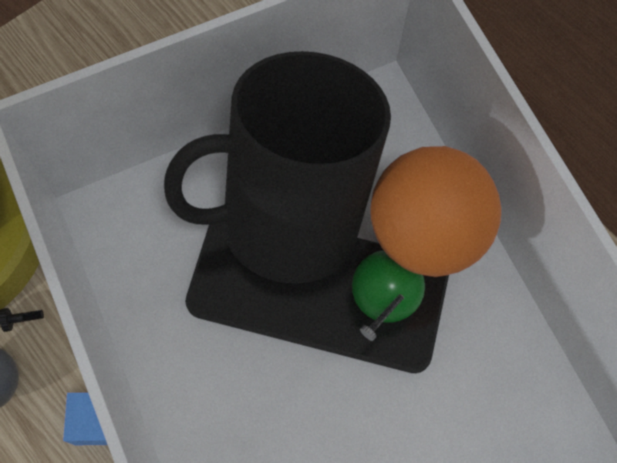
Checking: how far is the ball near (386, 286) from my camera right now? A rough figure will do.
About 18 inches.
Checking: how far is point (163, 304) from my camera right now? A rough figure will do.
About 20 inches.
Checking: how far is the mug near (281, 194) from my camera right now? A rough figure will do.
About 17 inches.
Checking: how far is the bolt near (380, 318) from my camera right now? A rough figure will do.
About 18 inches.
